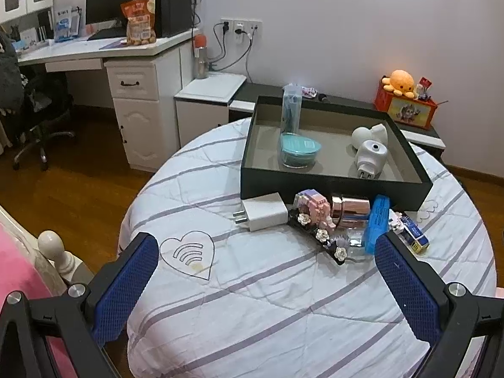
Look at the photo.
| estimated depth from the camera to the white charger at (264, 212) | 0.31 m |
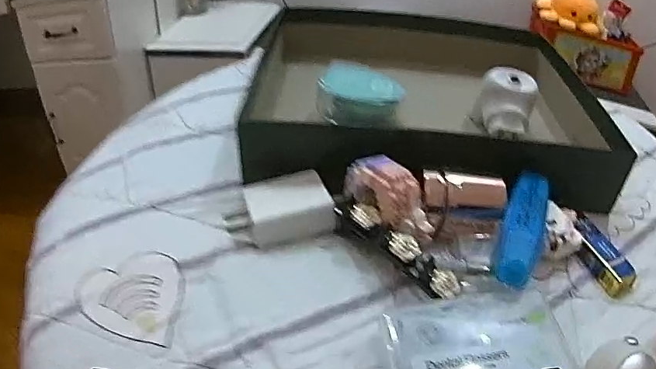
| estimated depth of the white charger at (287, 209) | 0.28 m |
